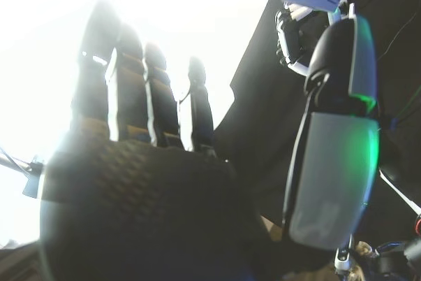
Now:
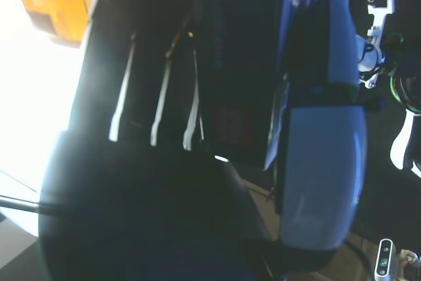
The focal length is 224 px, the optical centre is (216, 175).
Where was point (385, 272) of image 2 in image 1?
[345, 259]
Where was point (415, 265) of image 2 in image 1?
[370, 257]
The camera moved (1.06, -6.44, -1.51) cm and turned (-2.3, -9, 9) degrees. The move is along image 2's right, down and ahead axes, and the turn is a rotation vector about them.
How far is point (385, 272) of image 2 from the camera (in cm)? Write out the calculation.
In image 1: (345, 259)
Lens distortion: too large to triangulate
Estimated depth ≈ 30.0 cm
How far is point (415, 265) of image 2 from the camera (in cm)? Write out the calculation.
In image 1: (370, 257)
Lens distortion: too large to triangulate
Estimated depth ≈ 30.5 cm
